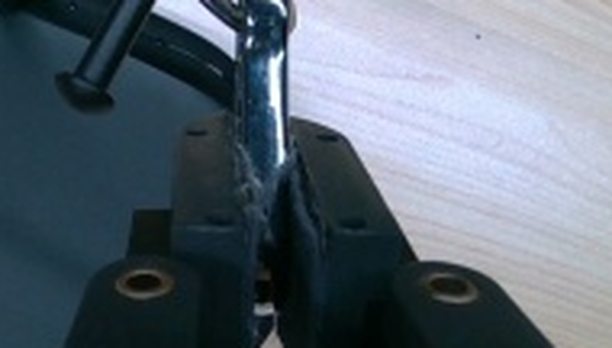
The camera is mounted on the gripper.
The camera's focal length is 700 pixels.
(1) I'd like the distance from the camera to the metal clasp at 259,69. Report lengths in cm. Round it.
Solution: ~9 centimetres
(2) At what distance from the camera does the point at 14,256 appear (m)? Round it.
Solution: ~0.26 metres
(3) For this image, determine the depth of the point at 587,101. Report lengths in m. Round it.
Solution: ~0.31 metres
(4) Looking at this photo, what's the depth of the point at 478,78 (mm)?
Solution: ~300 millimetres
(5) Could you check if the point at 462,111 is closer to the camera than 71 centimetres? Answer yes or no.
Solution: yes
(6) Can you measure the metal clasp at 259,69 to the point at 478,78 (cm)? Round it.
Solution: ~23 centimetres
